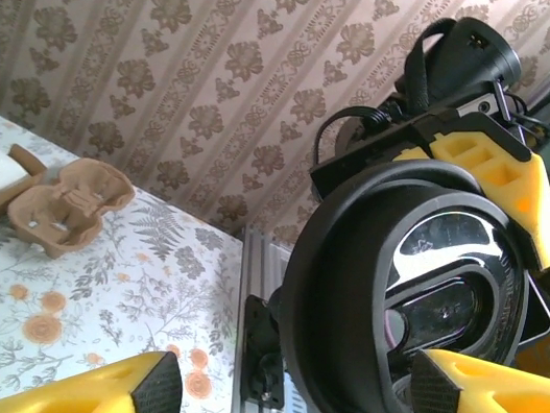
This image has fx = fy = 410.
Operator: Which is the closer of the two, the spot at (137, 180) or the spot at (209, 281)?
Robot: The spot at (209, 281)
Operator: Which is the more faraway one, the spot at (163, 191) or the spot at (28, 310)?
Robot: The spot at (163, 191)
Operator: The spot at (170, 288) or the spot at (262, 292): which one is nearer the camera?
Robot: The spot at (170, 288)
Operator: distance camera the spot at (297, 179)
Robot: 844 mm
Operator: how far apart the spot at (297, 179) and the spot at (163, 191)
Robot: 281 mm
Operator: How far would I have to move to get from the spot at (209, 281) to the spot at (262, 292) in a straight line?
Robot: 113 mm
